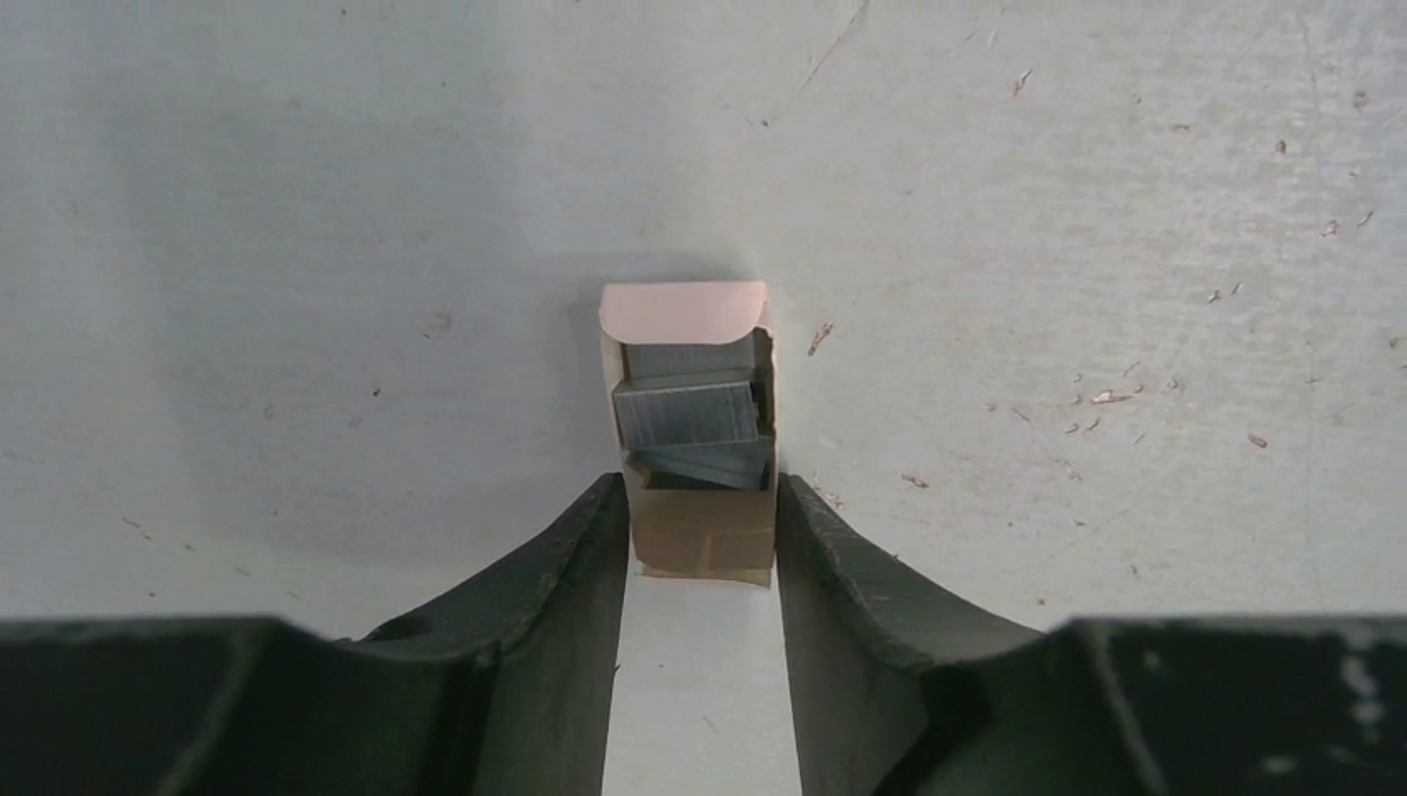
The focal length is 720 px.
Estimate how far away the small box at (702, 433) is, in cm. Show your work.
True size ≈ 3.0 cm
Opposite edges: (614, 436), (773, 432)
Size in the image = √((773 - 614)² + (436 - 432)²) = 159 px
Distance from the camera = focal length · true size / size in the image = 720 · 3.0 / 159 = 13.6 cm
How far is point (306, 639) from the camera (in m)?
0.036
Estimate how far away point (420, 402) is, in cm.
15.8
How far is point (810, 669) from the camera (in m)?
0.096
